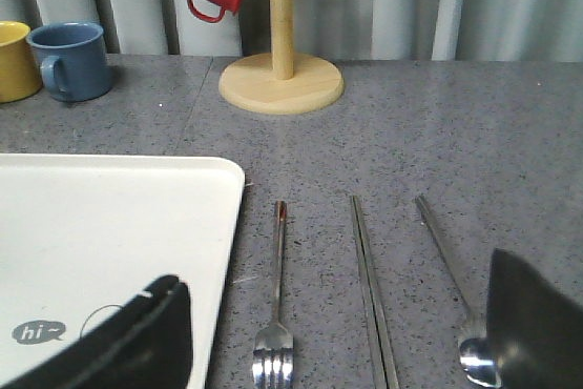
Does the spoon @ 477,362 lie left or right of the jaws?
right
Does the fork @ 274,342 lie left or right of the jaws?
left
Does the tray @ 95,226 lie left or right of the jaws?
left
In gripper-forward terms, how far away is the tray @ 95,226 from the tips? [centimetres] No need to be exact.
27cm
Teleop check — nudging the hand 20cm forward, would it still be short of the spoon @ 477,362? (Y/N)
N
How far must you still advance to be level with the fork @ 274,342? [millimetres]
165mm
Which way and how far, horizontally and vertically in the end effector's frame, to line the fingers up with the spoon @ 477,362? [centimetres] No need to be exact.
8cm right, 15cm down
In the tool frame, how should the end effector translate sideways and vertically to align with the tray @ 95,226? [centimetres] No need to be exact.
19cm left, 12cm down
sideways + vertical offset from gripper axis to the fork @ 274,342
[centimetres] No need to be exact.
4cm left, 14cm down
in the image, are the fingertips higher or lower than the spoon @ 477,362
higher
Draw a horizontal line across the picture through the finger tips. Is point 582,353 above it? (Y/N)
N
